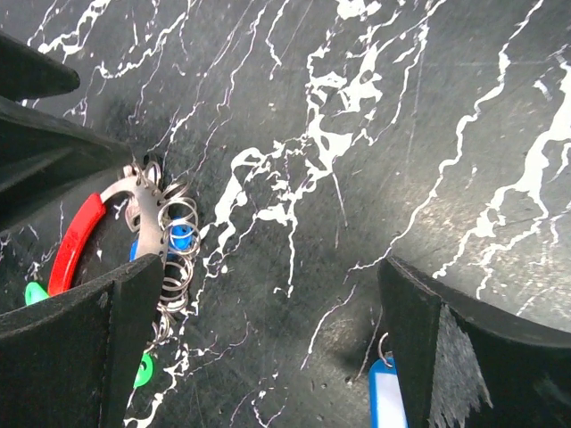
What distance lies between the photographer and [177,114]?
257 mm

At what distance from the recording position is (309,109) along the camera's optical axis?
0.225 m

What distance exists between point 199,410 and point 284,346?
0.218 ft

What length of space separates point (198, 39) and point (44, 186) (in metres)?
0.138

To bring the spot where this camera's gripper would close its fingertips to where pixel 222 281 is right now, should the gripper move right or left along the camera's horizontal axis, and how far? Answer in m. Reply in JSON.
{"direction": "left", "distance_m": 0.031}

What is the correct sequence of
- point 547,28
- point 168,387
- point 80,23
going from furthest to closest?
point 80,23 → point 168,387 → point 547,28

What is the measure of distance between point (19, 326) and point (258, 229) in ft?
0.505

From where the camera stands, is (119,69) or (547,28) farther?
(119,69)

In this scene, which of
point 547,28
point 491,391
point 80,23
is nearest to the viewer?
point 491,391

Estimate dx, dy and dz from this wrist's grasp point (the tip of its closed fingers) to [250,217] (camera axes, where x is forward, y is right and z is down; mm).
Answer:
(80, -14, -17)

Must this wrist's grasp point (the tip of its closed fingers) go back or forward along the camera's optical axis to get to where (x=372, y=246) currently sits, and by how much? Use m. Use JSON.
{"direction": "forward", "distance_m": 0.053}

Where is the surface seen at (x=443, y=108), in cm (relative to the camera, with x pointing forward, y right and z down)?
(19.9, 8.2, -5.5)

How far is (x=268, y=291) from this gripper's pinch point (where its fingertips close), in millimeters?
75

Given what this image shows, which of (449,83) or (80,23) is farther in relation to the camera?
(80,23)

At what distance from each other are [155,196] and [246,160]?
2.55 inches

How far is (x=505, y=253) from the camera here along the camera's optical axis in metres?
0.181

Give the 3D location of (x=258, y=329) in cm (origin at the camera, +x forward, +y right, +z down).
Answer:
(21.9, -1.5, 6.5)

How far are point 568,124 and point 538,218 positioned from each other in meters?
0.046

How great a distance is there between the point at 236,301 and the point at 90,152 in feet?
0.370

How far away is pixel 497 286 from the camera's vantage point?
18.0 centimetres

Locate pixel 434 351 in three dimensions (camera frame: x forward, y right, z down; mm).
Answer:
(94, 37, 34)

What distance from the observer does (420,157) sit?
0.657 ft

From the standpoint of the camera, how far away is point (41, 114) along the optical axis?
0.576ft

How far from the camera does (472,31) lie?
0.199 meters

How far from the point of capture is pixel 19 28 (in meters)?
0.327

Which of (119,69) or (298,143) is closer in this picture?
(298,143)

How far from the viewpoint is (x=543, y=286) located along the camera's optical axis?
174mm
